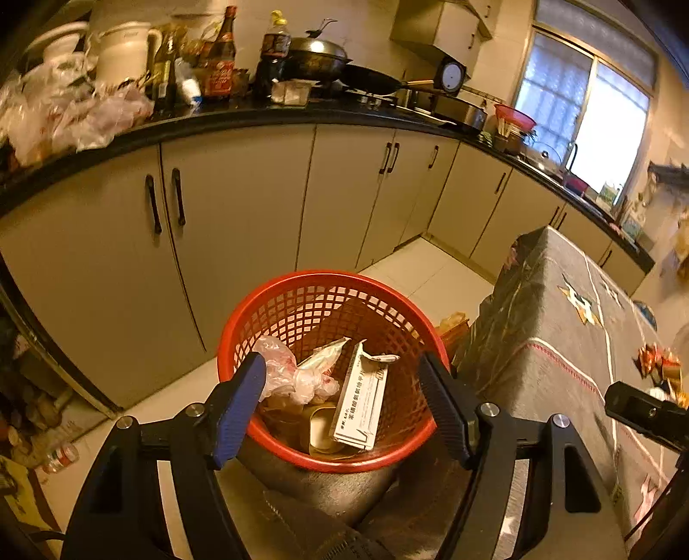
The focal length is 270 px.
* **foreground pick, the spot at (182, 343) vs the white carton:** white carton
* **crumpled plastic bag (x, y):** (293, 375)
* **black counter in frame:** yes
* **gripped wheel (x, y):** not in view
